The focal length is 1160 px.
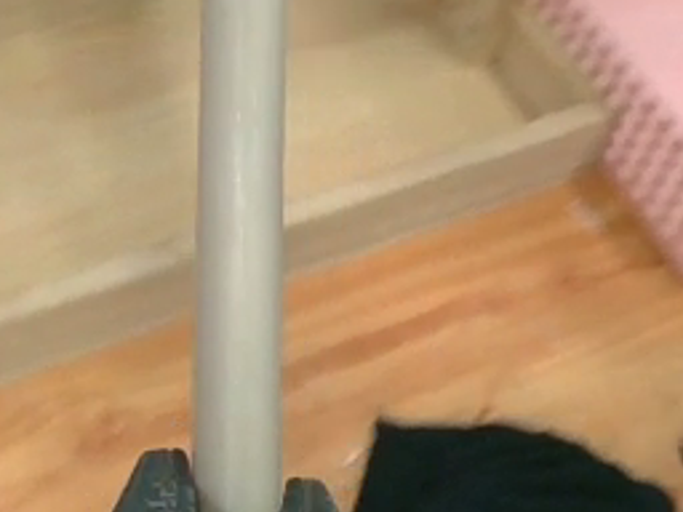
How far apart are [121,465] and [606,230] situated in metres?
0.320

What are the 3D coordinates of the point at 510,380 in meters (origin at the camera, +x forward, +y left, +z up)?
(0.626, -0.090, -0.067)

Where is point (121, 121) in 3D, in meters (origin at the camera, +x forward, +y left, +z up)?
(0.676, 0.130, 0.078)

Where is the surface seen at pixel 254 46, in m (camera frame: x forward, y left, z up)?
(0.138, 0.010, 0.024)

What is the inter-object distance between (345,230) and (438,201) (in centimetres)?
6.0

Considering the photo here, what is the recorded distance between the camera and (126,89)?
691 mm

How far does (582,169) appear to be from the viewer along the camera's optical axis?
2.327ft

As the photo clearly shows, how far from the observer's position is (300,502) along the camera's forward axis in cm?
12.8

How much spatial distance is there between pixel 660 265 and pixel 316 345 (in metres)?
0.216

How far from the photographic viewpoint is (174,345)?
23.70 inches

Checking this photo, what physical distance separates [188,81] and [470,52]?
0.180m

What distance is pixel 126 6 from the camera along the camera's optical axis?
728 millimetres

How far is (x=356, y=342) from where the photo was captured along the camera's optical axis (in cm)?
62.2

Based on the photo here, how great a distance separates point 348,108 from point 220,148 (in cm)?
58.0

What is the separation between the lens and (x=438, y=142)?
27.90 inches

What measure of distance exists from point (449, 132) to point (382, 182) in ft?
0.362

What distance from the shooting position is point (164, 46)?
71.5cm

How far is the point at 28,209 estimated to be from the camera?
63.0cm
